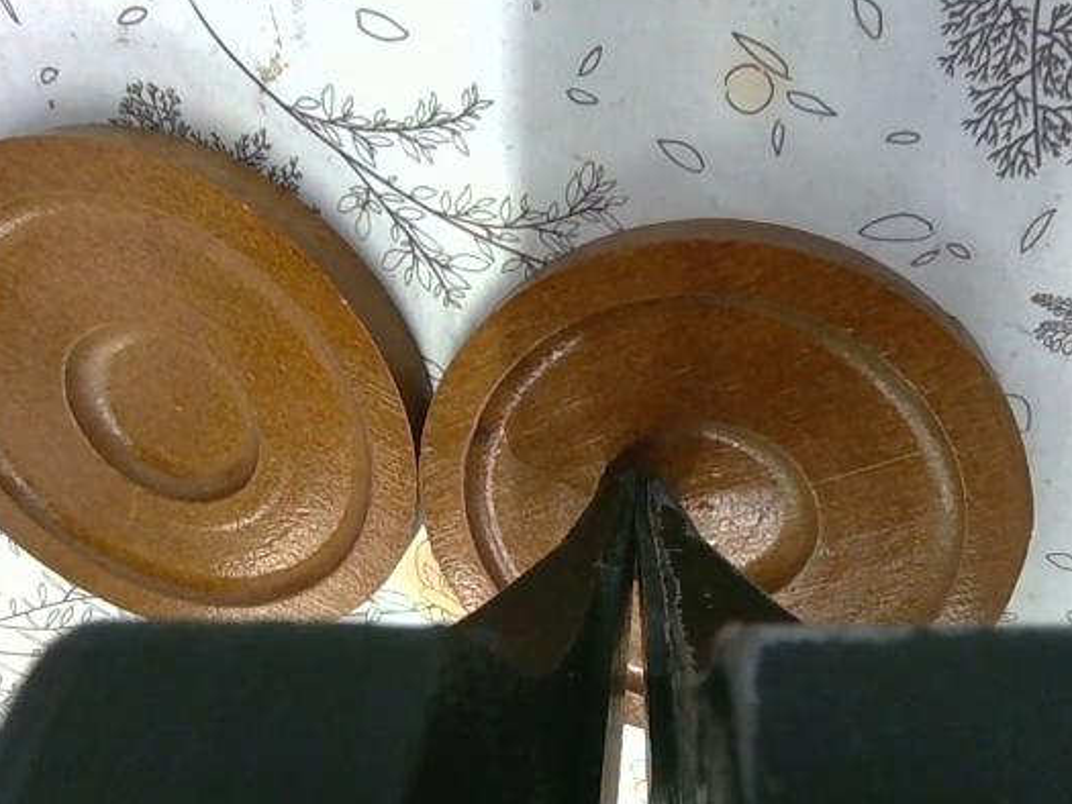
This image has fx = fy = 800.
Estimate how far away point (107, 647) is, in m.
0.033
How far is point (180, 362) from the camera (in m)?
0.150
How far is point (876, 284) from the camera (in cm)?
12.4
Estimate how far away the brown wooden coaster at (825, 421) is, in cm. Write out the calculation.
Physical size ≈ 10.0 cm
Opposite edges: (432, 406), (1017, 434)
Size in the image = sqrt((1017 - 432)^2 + (434 - 406)^2) = 586 px
Depth = focal length * physical size / size in the image = 800 * 10.0 / 586 = 13.7 cm
